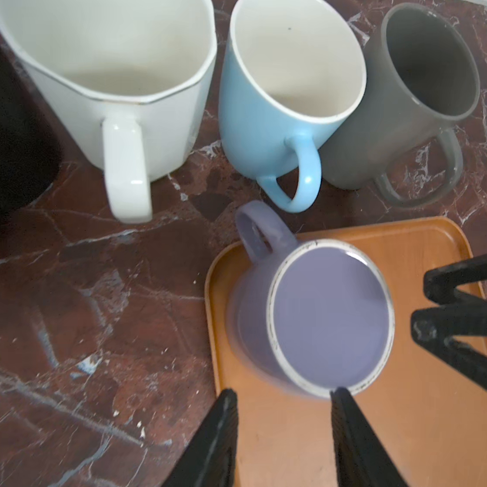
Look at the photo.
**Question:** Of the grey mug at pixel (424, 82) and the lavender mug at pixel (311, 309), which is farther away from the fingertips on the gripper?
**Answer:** the grey mug

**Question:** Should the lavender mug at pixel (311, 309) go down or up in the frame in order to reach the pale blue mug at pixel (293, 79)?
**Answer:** up

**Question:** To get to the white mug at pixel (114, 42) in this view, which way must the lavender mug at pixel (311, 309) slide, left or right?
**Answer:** left

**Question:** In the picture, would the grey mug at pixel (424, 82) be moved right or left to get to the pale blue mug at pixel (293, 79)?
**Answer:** left

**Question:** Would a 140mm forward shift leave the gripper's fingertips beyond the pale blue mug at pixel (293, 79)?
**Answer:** no

